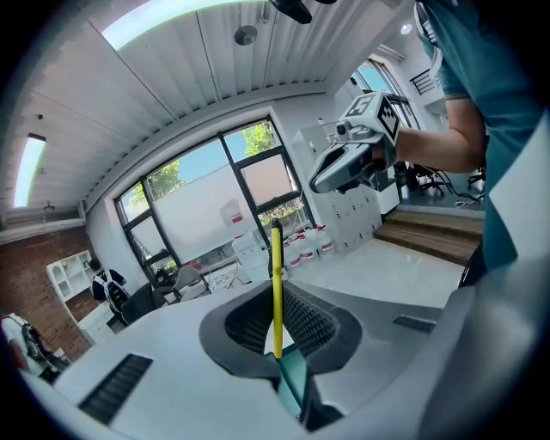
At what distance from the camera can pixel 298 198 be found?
2.860 meters

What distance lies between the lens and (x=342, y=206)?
6.645ft

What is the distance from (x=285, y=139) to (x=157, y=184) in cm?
300.7

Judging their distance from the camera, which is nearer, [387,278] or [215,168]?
[387,278]

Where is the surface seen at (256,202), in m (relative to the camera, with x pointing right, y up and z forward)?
(-0.409, 0.314, 2.761)

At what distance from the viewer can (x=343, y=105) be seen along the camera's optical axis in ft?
8.105

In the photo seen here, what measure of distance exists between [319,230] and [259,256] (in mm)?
1167

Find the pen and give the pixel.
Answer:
[277, 289]

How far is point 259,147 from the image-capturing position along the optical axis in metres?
2.622

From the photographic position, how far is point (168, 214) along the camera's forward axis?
2.412 meters

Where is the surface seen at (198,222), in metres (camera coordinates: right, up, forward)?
(-1.656, -0.115, 2.570)

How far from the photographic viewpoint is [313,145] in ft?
6.038

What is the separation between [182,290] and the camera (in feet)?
6.909

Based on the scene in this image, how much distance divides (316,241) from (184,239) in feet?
9.238

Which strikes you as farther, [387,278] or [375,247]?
[375,247]

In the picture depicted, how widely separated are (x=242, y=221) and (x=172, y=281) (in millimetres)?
2424

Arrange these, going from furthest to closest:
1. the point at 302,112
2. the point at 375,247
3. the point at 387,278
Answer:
1. the point at 302,112
2. the point at 375,247
3. the point at 387,278

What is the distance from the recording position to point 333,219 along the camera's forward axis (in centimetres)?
203.2
